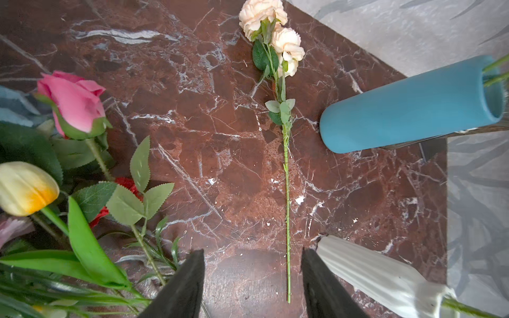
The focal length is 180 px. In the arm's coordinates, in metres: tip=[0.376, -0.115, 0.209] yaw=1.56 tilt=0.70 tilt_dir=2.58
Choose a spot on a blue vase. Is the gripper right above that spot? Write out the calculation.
Blue vase: pixel (441, 102)
Spot straight below the gripper: (202, 206)
Error right in the picture ≈ 0.240 m
Error up in the picture ≈ 0.123 m
Picture right, in the arm's axes = (cos(yaw), sin(yaw)) = (cos(1.56), sin(1.56)) = (0.011, 1.000)
Picture up, in the arm's axes = (-sin(yaw), cos(yaw)) = (-1.000, 0.011)
Move = error right · picture right + error up · picture up = 0.240 · (0.011, 1.000) + 0.123 · (-1.000, 0.011) = (-0.120, 0.241) m
Target = tip + move = (0.376, -0.115) + (-0.120, 0.241) = (0.256, 0.126) m
Length of the move = √((-0.120)² + 0.241²) = 0.269 m
Lined up (within 0.02 m)? 0.269 ≥ 0.02, so no
